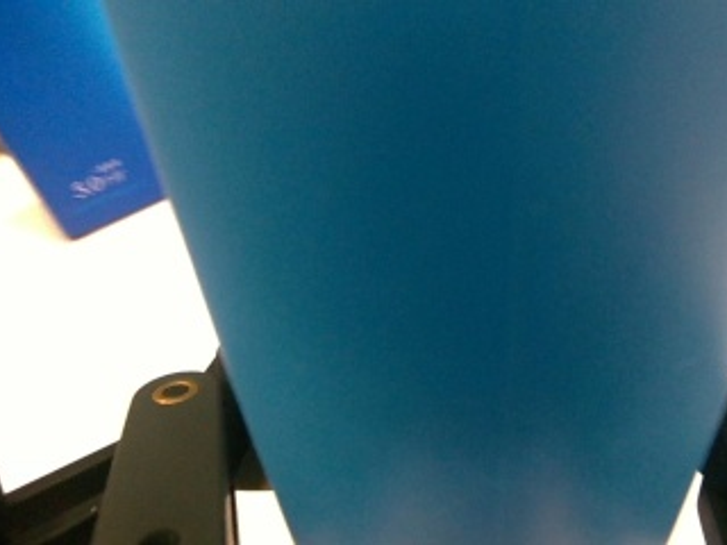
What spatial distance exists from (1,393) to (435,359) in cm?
26.9

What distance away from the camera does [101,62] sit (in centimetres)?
31.9

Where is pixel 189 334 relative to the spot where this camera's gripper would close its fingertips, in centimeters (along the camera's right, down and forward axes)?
(-10.4, 2.5, 14.3)

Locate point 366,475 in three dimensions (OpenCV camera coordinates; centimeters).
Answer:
(0.1, 2.6, 6.3)

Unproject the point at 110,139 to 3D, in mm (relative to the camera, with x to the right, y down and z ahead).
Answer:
(-168, -89, 340)

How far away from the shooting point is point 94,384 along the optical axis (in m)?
0.239

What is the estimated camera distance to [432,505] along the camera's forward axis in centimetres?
6.3

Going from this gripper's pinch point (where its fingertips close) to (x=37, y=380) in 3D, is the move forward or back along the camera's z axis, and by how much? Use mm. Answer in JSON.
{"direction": "forward", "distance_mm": 136}

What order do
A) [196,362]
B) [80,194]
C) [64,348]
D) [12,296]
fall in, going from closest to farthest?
[196,362] → [64,348] → [12,296] → [80,194]

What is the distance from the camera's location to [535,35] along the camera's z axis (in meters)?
0.033

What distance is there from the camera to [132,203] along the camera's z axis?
364 millimetres

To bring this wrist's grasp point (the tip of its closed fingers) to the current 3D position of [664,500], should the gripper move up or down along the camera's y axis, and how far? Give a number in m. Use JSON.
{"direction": "down", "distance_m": 0.026}

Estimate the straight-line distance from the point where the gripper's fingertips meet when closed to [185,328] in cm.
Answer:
18.4

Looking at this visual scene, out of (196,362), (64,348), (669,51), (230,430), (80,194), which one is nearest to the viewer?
(669,51)

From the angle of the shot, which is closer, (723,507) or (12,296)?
(723,507)

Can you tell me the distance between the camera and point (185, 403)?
0.247 ft

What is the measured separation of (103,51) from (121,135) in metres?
0.052

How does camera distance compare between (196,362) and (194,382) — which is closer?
(194,382)

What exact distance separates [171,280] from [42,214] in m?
0.177

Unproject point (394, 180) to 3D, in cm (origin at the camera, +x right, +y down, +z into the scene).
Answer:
(0.3, -0.7, 4.0)

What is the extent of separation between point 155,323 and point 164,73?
0.247 meters

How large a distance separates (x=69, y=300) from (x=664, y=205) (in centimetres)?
32.4

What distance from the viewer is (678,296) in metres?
0.045

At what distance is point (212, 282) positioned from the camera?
5.3 cm

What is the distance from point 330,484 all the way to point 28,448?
0.678 feet

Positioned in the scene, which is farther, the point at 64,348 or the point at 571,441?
the point at 64,348

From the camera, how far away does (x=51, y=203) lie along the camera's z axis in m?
0.334
